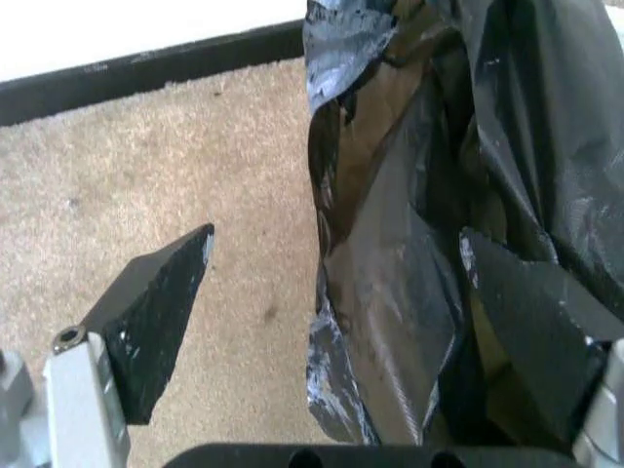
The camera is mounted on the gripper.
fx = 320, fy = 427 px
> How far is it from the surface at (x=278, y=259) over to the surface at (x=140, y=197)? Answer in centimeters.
About 21.1cm, straight-line.
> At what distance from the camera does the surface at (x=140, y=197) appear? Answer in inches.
Close to 17.8in.
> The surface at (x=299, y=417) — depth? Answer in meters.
Its depth is about 0.378m.
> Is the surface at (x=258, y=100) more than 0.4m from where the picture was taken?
yes
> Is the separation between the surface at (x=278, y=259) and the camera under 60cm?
yes
